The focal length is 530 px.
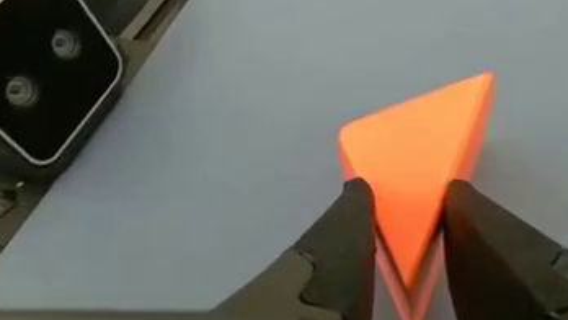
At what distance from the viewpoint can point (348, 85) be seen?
0.145 metres

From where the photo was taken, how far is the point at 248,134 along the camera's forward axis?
142 mm

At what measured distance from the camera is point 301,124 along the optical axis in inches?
5.53

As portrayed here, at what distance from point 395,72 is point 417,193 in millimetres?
56

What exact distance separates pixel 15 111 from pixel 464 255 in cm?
11.6

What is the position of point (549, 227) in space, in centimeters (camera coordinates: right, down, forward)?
(6.0, 1.6, 11.5)

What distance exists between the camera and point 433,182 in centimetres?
9.9

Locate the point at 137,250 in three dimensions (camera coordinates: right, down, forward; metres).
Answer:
(-0.033, 0.021, 0.130)

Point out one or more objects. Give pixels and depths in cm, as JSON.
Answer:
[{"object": "smooth red triangular block", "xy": [420, 155], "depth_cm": 10.4}]

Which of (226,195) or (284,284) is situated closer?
(284,284)

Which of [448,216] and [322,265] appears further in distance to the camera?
[448,216]

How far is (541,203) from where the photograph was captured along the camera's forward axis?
0.387 ft

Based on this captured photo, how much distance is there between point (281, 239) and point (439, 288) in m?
0.037

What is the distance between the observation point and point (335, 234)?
0.080 meters

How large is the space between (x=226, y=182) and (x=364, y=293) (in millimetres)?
65

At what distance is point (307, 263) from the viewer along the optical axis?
7.1cm

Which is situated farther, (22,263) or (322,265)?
(22,263)

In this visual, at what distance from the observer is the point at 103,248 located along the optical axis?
0.434 feet
